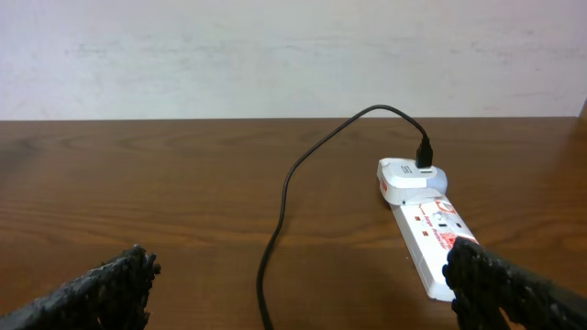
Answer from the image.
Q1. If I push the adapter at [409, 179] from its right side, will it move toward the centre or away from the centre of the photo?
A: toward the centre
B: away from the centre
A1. A: toward the centre

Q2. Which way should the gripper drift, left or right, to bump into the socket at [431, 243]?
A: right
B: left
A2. A: right

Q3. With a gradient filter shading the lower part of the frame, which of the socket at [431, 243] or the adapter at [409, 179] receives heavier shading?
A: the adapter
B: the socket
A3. B: the socket

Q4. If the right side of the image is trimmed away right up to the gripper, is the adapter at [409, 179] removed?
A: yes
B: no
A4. A: yes

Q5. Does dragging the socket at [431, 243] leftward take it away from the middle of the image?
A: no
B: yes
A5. A: no

